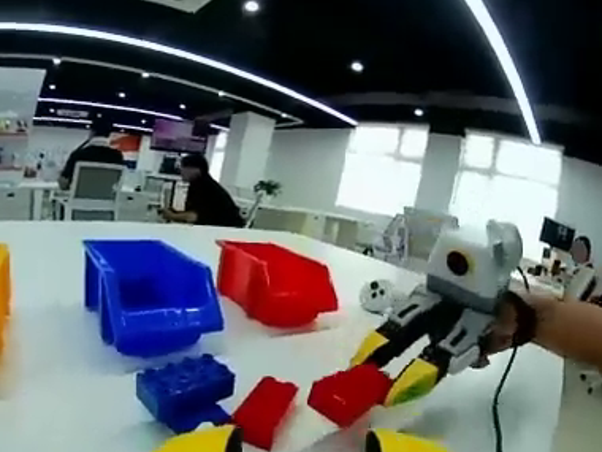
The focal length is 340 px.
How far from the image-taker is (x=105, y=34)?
2883 millimetres

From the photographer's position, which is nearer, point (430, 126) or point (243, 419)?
point (243, 419)

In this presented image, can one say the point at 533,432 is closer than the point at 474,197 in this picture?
Yes

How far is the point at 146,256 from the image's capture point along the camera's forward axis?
0.398 m

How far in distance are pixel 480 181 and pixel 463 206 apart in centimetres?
45.0

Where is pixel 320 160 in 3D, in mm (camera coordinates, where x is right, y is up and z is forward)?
(345, 1137, 5765)

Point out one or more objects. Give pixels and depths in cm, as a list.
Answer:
- blue studded brick (186, 387): 18.3 cm

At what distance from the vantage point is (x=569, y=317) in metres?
0.265

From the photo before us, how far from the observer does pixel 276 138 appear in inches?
251.06

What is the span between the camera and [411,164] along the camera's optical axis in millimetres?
4876

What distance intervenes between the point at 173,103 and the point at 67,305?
608.0 centimetres

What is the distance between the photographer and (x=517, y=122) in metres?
3.732

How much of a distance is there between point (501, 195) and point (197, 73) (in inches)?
184.09

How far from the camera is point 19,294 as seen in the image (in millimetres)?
318

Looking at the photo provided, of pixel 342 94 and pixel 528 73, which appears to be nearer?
pixel 528 73

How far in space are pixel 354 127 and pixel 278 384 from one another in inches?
225.09

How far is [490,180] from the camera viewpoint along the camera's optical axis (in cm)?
406.3

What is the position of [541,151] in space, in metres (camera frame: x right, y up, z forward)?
(3.204, 1.144, 3.595)
